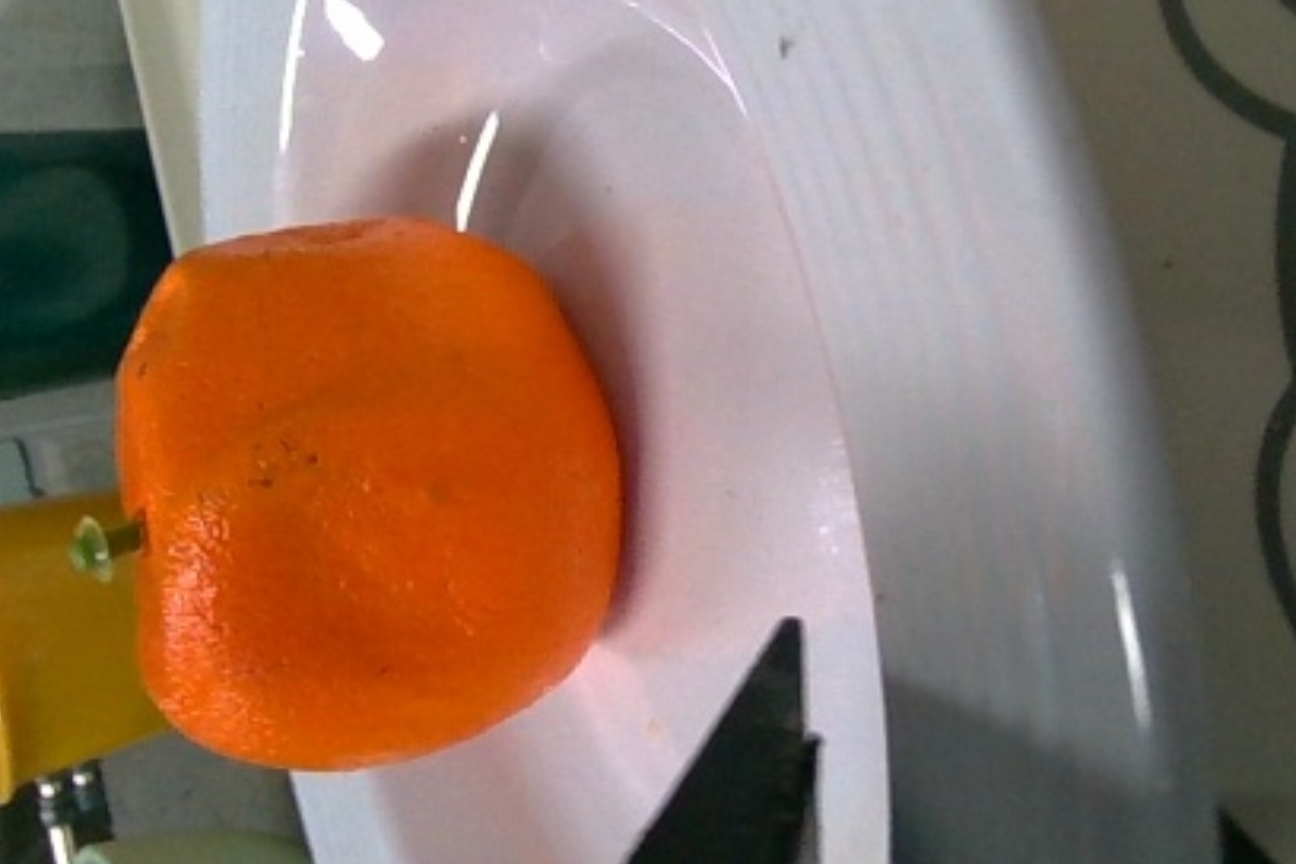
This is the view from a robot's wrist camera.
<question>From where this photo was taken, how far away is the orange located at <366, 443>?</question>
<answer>Around 14.6 centimeters.</answer>
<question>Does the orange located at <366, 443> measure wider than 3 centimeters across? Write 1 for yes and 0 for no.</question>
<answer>1</answer>
